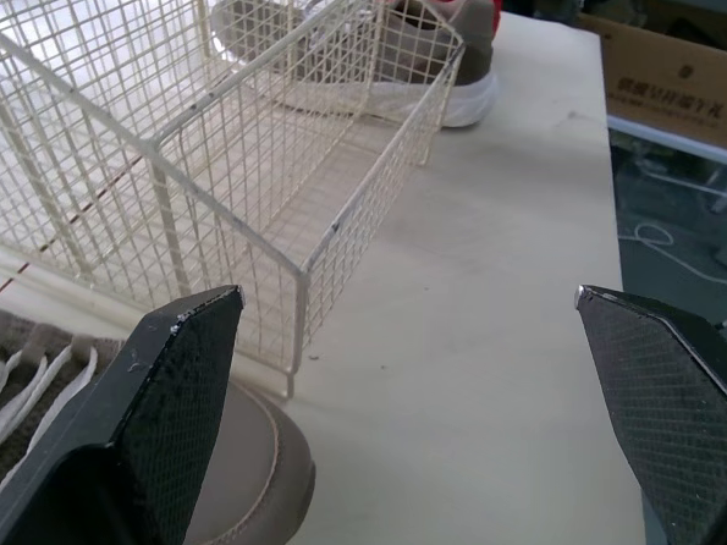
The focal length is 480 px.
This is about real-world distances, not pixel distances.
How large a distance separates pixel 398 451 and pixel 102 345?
15.0cm

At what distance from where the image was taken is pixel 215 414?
0.083 meters

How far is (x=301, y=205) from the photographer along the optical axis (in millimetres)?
365

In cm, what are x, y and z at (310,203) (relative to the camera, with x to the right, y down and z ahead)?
(-4.0, -5.3, 36.7)

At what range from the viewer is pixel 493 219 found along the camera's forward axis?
38.1cm

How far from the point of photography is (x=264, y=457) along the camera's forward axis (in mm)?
190

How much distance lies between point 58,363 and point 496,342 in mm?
233

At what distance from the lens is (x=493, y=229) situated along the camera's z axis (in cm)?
37.3

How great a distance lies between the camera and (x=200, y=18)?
39.5 cm

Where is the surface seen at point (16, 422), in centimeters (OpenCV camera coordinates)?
(-12.8, 5.5, 17.7)

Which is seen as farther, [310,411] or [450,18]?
[450,18]

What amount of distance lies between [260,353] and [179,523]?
209mm

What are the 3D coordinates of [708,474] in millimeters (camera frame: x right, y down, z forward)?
(46, 27, 63)

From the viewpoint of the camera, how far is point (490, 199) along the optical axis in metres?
0.397

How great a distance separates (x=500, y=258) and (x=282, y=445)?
0.223 meters

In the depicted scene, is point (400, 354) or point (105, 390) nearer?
point (105, 390)

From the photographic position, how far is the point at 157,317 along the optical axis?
74mm

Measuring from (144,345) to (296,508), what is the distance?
0.141m

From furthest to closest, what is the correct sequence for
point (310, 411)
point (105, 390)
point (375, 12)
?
point (375, 12) > point (310, 411) > point (105, 390)

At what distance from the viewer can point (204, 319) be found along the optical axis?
79mm

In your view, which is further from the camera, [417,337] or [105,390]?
[417,337]

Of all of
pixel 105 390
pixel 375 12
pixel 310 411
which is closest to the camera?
pixel 105 390

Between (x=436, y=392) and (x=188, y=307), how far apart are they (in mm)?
217
